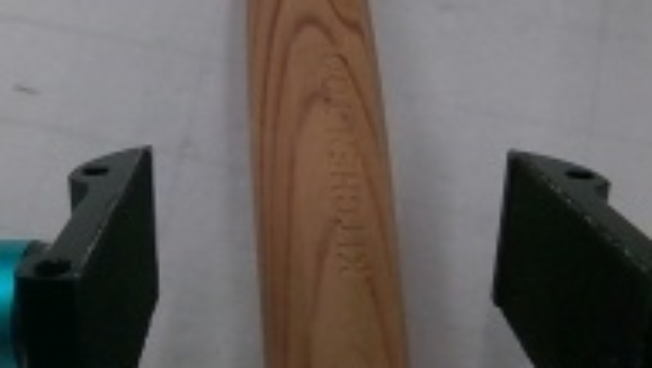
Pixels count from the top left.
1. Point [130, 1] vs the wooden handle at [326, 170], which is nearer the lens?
the wooden handle at [326, 170]
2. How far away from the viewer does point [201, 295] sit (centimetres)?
12.5 cm
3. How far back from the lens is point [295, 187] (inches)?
4.4 in
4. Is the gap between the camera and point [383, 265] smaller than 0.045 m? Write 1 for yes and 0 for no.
0
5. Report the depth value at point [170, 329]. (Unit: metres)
0.123 m
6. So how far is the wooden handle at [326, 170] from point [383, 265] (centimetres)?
1.7 cm
